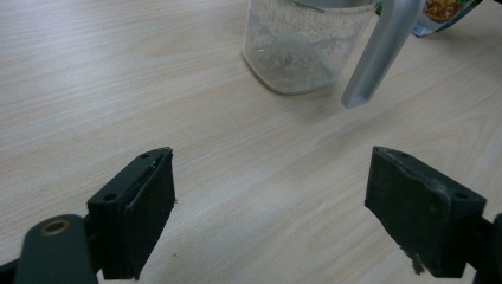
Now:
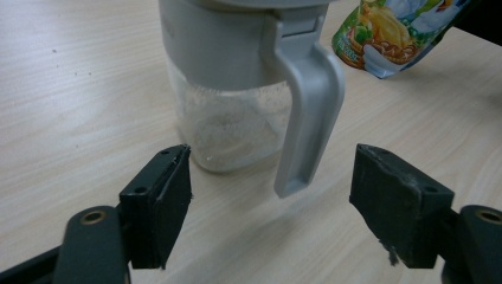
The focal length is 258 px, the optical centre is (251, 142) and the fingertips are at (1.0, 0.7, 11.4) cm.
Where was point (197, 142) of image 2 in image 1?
[263, 67]
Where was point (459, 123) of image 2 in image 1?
[490, 79]
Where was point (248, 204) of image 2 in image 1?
[311, 119]
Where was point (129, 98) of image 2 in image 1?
[197, 32]
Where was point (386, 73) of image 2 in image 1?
[424, 32]
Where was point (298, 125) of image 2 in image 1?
[386, 29]
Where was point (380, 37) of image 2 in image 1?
out of view
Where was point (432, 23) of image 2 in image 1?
out of view
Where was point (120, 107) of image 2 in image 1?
[190, 38]
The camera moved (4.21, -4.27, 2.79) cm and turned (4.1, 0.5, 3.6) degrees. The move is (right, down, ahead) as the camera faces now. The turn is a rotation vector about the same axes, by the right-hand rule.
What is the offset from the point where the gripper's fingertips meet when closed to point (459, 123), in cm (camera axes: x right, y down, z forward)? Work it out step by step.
Match in image 1: (490, 79)
Lens distortion: small
With the camera's turn undone = (490, 79) rotated by (-4.1, -0.5, -3.6) degrees = (478, 84)
Shift in y = 84 - 123 = -39 px
Pixels from centre = 84 - 142 = -58 px
Depth = (focal length * move down - pixels from centre * move ahead) / shift = (258 * (-4.27) - (-58) * 2.79) / (-39) = (-1101.66 - (-161.82)) / (-39) = -939.84 / (-39) = 24.1 cm
Right of the camera ~ 19.7 cm
Down from the camera ~ -1.8 cm
Offset = (right, down, depth) - fingertips = (19.7, -1.8, 24.1) - (1.0, 0.7, 11.4) = (18.7, -2.5, 12.7) cm
Is that point where the fingertips would close? no
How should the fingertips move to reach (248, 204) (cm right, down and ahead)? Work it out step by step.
Match in image 1: (311, 119)
Lens distortion: small
With the camera's turn undone = (311, 119) rotated by (-4.1, -0.5, -3.6) degrees = (307, 134)
Shift in y = 134 - 204 = -70 px
Pixels from centre = 134 - 142 = -8 px
Depth = (focal length * move down - pixels from centre * move ahead) / shift = (258 * (-4.27) - (-8) * 2.79) / (-70) = (-1101.66 - (-22.32)) / (-70) = -1079.34 / (-70) = 15.4 cm
Right of the camera = (x - centre x) * depth / focal length = (248 - 251) * 15.4 / 258 = -0.2 cm
Down from the camera = (y - centre y) * depth / focal length = (204 - 142) * 15.4 / 258 = 3.7 cm
Offset = (right, down, depth) - fingertips = (-0.2, 3.7, 15.4) - (1.0, 0.7, 11.4) = (-1.2, 3.0, 4.0) cm
Is that point where the fingertips would close? no
